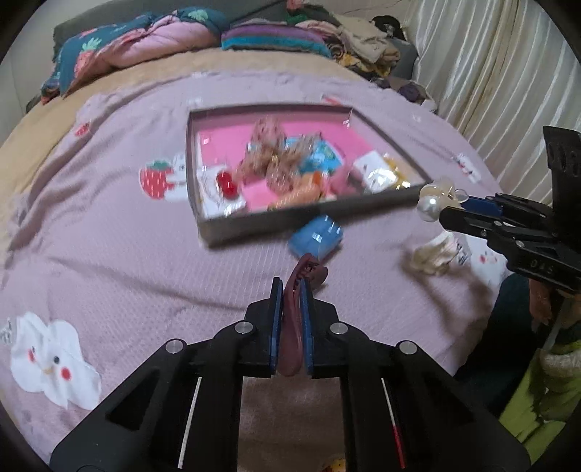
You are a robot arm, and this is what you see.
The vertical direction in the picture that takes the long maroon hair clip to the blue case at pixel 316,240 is up.
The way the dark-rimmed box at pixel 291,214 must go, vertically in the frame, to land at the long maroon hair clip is down.
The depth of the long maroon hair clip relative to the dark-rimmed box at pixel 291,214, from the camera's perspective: closer.
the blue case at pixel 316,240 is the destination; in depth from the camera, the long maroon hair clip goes farther
